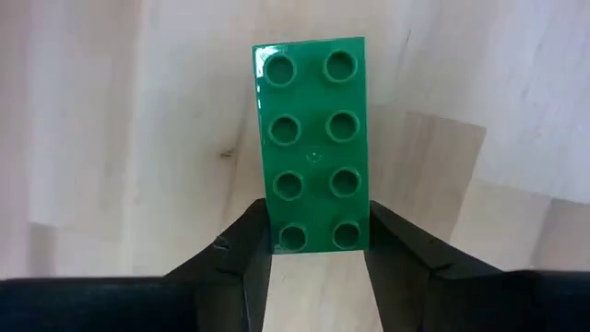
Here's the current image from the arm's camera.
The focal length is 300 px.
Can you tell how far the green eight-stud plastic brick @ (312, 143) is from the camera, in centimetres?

8.2 centimetres

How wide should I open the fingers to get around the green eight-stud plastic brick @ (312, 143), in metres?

0.029 metres

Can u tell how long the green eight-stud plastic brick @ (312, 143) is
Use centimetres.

5.9 centimetres

